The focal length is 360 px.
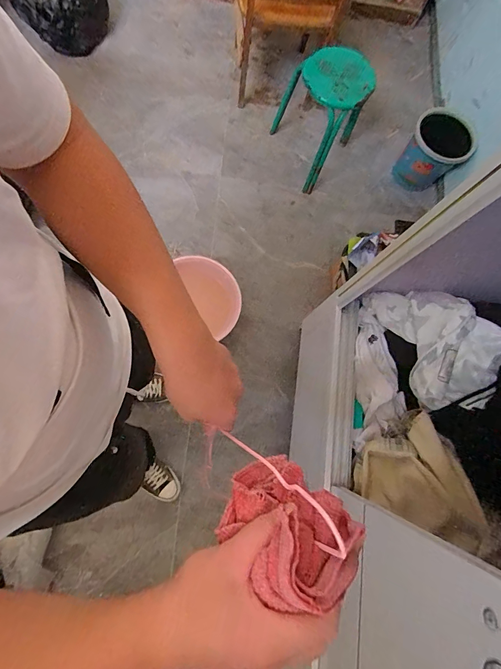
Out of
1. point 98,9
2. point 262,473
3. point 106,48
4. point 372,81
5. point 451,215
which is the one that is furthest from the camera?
point 106,48

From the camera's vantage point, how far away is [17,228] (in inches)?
10.05

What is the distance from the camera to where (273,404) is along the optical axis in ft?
4.597

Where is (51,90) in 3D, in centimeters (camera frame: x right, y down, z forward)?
(-17.1, -21.0, 28.8)

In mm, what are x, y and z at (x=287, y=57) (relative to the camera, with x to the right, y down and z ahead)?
(163, -1216, 1505)

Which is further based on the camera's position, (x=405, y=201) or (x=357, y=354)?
(x=405, y=201)

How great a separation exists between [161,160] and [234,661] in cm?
168.5

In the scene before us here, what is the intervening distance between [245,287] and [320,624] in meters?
1.311

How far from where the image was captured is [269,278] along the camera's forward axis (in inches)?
59.24

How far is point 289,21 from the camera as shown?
1.301 metres

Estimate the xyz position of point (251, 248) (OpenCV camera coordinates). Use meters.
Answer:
(0.004, -0.372, 1.518)

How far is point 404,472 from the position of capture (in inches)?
34.66

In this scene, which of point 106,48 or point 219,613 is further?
point 106,48

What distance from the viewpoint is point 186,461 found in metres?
1.324

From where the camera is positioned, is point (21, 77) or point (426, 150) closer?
point (21, 77)

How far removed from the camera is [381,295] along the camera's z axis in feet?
3.113

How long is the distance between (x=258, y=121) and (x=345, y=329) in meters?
1.163

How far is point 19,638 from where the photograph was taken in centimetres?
26.1

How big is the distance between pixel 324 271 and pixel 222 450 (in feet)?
2.709

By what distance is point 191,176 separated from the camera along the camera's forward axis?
1.532 m

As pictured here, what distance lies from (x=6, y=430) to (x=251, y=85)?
1.843 metres

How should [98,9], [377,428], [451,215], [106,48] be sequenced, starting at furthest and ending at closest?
[106,48] → [98,9] → [377,428] → [451,215]

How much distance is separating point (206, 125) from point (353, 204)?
0.777m
